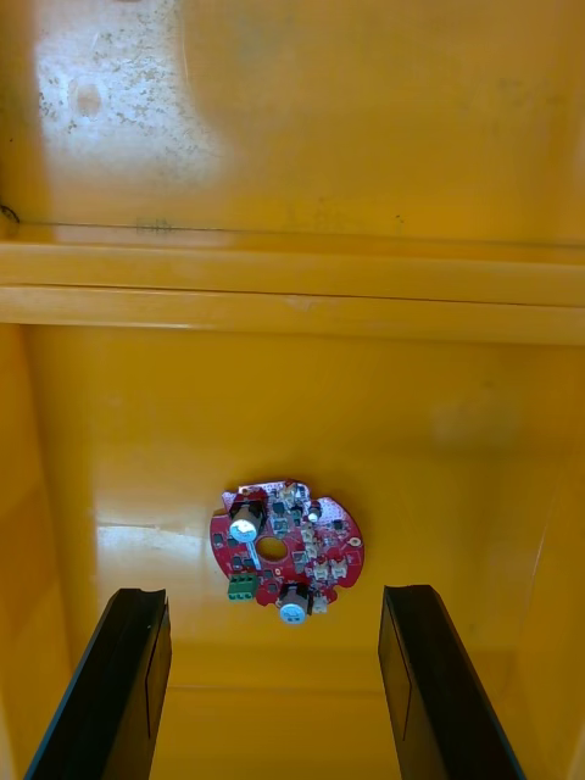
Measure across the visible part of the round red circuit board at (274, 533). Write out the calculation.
Actual span ≈ 8.8 cm
Edge pixels: (226, 493), (337, 585)
Span in the image = √((337 - 226)² + (585 - 493)²) = 144 px
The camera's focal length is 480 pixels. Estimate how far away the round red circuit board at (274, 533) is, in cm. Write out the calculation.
Distance = focal length · actual span / span in the image = 480 · 8.8 / 144 = 29.3 cm
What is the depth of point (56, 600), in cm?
30.3
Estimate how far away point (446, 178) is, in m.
0.225
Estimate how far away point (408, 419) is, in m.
0.266
